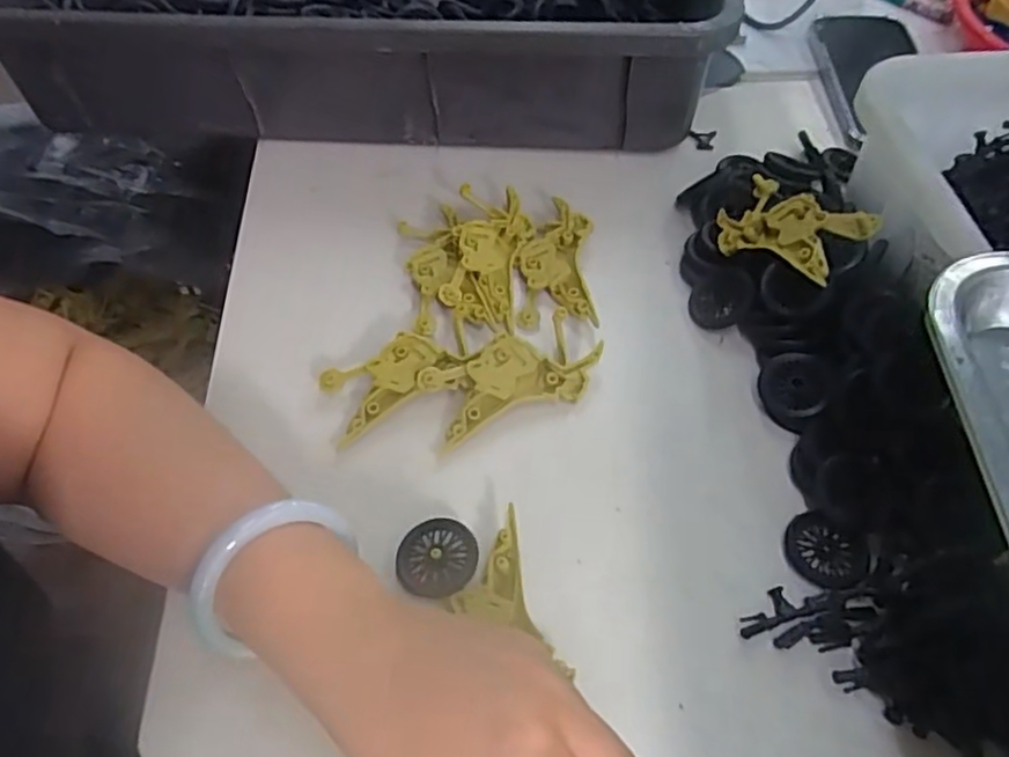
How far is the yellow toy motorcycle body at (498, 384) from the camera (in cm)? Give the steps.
Endpoints: (417, 383), (602, 341)
Real size ≈ 10.3 cm
Size in the image = sqrt((602 - 417)^2 + (383 - 341)^2) = 190 px
Focal length ≈ 730 px
Distance = focal length * real size / size in the image = 730 * 10.3 / 190 = 39.6 cm
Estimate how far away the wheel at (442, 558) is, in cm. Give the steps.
Endpoints: (395, 558), (478, 558)
Real size ≈ 3.9 cm
Size in the image = 478 - 395 = 83 px
Distance = focal length * real size / size in the image = 730 * 3.9 / 83 = 34.3 cm
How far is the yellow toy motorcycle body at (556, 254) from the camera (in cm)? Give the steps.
Endpoints: (559, 198), (567, 313)
Real size ≈ 7.1 cm
Size in the image = sqrt((567 - 559)^2 + (313 - 198)^2) = 115 px
Distance = focal length * real size / size in the image = 730 * 7.1 / 115 = 45.1 cm
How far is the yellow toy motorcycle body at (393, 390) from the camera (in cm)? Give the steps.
Endpoints: (340, 444), (457, 359)
Real size ≈ 7.9 cm
Size in the image = sqrt((457 - 340)^2 + (444 - 359)^2) = 145 px
Distance = focal length * real size / size in the image = 730 * 7.9 / 145 = 39.8 cm
